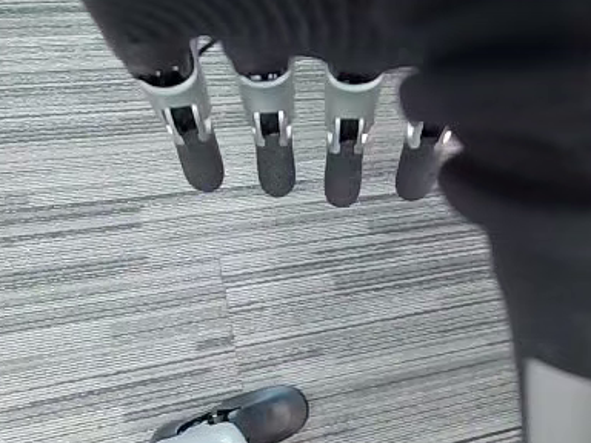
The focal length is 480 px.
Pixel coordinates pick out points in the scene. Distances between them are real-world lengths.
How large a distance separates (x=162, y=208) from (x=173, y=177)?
0.055 m

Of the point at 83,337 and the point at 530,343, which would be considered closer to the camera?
the point at 530,343

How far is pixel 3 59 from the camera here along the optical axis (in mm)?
783

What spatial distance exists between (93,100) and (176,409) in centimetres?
49.0

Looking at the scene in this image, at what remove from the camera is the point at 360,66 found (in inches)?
3.32

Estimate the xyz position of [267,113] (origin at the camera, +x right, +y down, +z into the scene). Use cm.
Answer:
(-1.0, -3.6, 17.3)

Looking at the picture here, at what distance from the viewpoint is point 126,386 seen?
0.575m

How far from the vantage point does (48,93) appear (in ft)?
2.511

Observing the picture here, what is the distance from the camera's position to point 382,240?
0.733m

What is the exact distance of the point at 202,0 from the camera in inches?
3.08

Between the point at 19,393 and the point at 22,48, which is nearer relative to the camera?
the point at 19,393

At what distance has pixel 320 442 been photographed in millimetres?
573

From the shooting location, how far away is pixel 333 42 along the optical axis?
8.2 centimetres

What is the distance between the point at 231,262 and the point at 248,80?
0.530m

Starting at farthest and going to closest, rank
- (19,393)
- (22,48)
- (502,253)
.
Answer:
(22,48) → (19,393) → (502,253)

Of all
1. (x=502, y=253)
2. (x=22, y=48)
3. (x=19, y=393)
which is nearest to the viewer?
(x=502, y=253)

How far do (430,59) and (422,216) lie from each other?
2.399 feet

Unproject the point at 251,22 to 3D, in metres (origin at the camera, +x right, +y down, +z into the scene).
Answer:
(-0.007, -0.030, 0.081)

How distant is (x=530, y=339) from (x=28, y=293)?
2.192 feet

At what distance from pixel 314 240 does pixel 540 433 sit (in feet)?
2.112

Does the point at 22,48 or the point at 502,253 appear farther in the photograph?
the point at 22,48

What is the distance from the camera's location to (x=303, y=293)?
0.668m

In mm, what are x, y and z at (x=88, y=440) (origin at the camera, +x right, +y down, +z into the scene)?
(-249, 263, 543)
